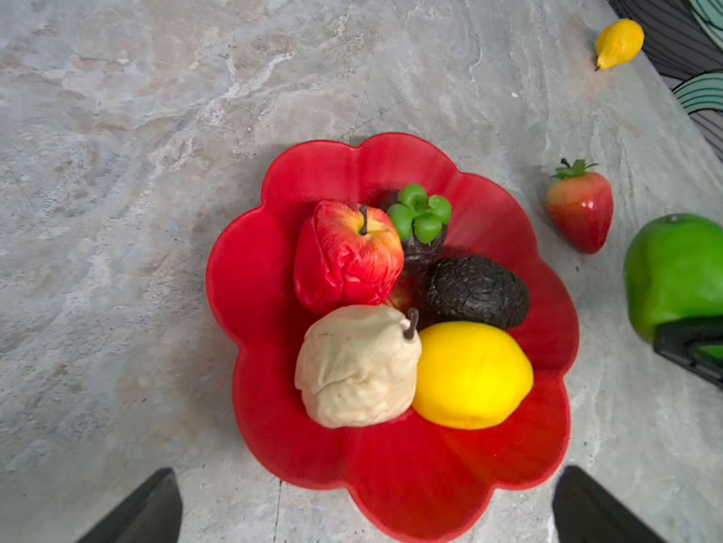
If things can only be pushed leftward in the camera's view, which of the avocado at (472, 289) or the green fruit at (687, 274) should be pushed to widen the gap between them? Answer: the avocado
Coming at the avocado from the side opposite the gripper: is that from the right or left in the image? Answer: right
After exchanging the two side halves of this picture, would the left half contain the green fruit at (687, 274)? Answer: yes
